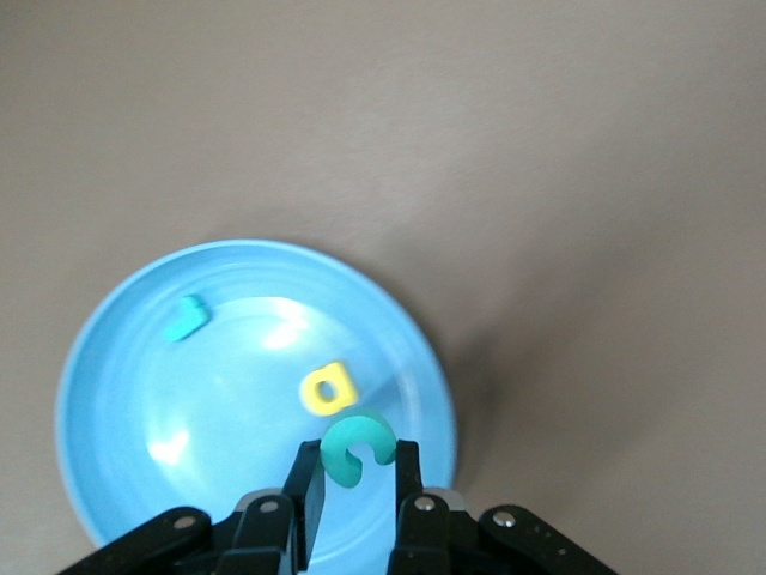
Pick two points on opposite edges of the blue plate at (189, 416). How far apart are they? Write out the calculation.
Real size: about 18.9 cm
Opposite edges: (57, 410), (430, 347)
Apparent size = sqrt((430 - 57)^2 + (410 - 347)^2) = 378 px
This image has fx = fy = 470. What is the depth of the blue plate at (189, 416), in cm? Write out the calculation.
Distance from the camera = focal length * real size / apparent size = 470 * 18.9 / 378 = 23.5 cm
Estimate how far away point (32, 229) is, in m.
0.250
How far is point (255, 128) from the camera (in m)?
0.237
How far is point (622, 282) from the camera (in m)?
0.231
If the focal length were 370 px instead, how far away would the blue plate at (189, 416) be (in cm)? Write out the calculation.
Distance from the camera = focal length * real size / apparent size = 370 * 18.9 / 378 = 18.5 cm
